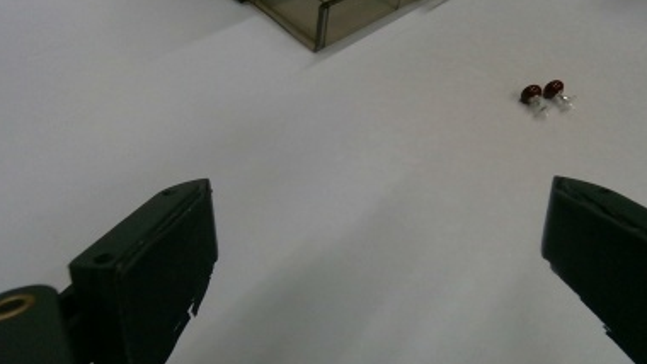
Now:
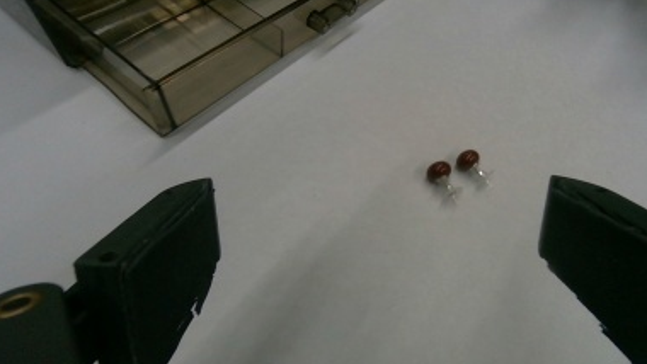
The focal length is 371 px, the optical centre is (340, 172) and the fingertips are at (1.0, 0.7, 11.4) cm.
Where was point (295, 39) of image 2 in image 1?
out of view
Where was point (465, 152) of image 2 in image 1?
[552, 81]
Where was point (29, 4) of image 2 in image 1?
out of view
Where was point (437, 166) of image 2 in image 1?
[530, 88]
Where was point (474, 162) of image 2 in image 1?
[559, 90]
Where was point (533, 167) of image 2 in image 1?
[606, 101]
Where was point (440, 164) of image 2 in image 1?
[533, 86]
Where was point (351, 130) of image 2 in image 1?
[457, 63]
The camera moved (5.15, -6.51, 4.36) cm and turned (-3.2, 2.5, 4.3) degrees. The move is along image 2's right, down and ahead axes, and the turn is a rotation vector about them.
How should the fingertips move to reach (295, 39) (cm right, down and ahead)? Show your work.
In image 1: out of view, so can't triangulate
Depth by eye ≈ 20.6 cm
Right of the camera = (x - centre x) * depth / focal length = (295 - 340) * 20.6 / 371 = -2.5 cm
Down from the camera = (y - centre y) * depth / focal length = (39 - 172) * 20.6 / 371 = -7.4 cm
Offset = (right, down, depth) - fingertips = (-2.5, -7.4, 20.6) - (1.0, 0.7, 11.4) = (-3.5, -8.1, 9.2) cm
Is that point where the fingertips would close? no
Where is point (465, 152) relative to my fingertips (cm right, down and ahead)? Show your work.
In image 1: (552, 81)
Lens distortion: small
With the camera's turn undone = (552, 81) rotated by (3.2, -2.5, -4.3) degrees = (526, 46)
Disparity in y = 46 - 152 = -106 px
Pixels from centre = 46 - 172 = -126 px
Depth = (focal length * move down - pixels from centre * move ahead) / disparity = (371 * (-6.51) - (-126) * 4.36) / (-106) = (-2415.21 - (-549.36)) / (-106) = -1865.85 / (-106) = 17.6 cm
Right of the camera = (x - centre x) * depth / focal length = (465 - 340) * 17.6 / 371 = 5.9 cm
Down from the camera = (y - centre y) * depth / focal length = (152 - 172) * 17.6 / 371 = -0.9 cm
Offset = (right, down, depth) - fingertips = (5.9, -0.9, 17.6) - (1.0, 0.7, 11.4) = (4.9, -1.6, 6.2) cm
Is that point where the fingertips would close? no
